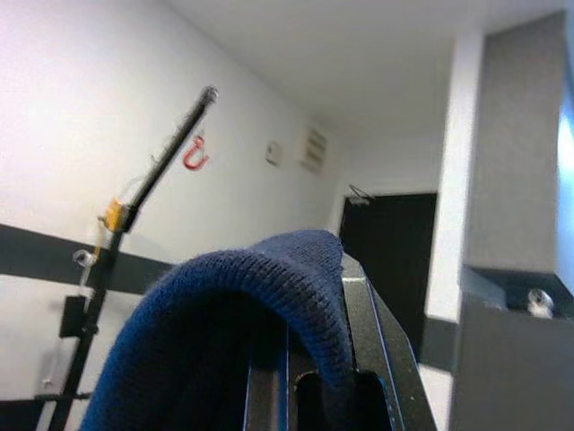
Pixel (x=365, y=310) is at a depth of 7.4 cm.
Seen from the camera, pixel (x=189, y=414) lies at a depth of 8.0 cm.
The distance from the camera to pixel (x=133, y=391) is 7.3 cm.
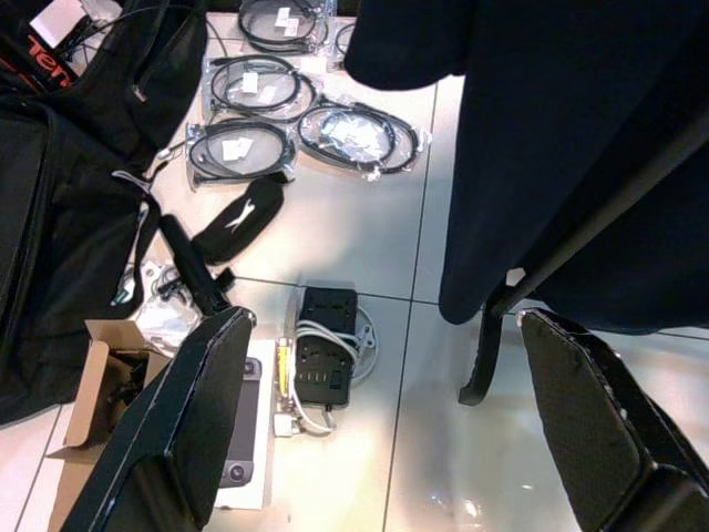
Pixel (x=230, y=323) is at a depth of 9.8 cm.
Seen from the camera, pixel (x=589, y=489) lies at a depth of 7.7 cm.
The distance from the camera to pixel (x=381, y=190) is 86.4 cm.
